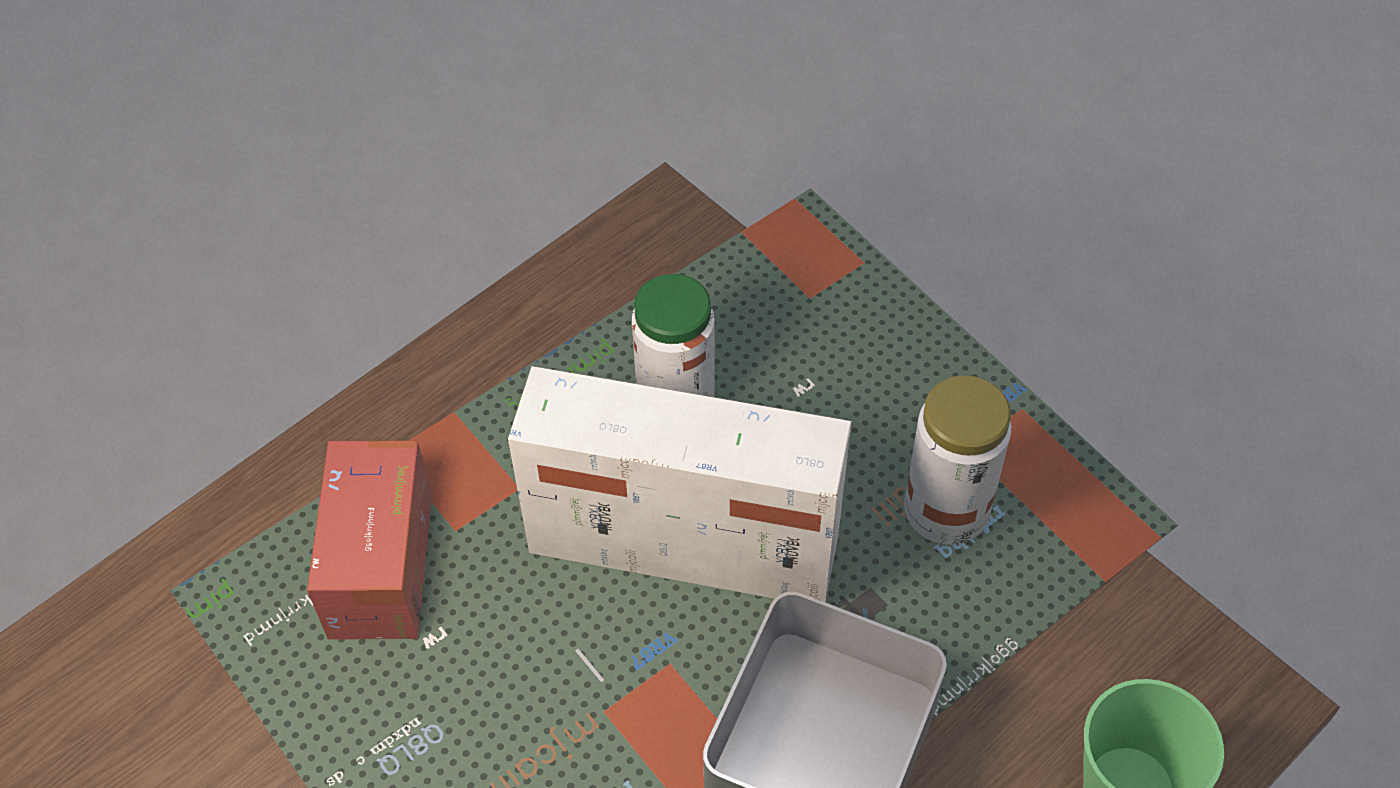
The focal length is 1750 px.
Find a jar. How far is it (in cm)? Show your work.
Location: (957, 459)
Edge pixels: (913, 448), (1001, 470)
Apparent size = √((1001 − 913)² + (470 − 448)²) = 91 px
Physical size ≈ 6.3 cm
Depth = focal length × physical size / apparent size = 1750 × 6.3 / 91 = 121.2 cm
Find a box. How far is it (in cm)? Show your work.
Location: (371, 540)
Edge pixels: (360, 638), (379, 441)
Apparent size = √((379 − 360)² + (638 − 441)²) = 198 px
Physical size ≈ 14.2 cm
Depth = focal length × physical size / apparent size = 1750 × 14.2 / 198 = 125.5 cm
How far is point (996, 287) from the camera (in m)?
2.445
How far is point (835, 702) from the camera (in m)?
1.228
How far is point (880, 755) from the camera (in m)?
1.206
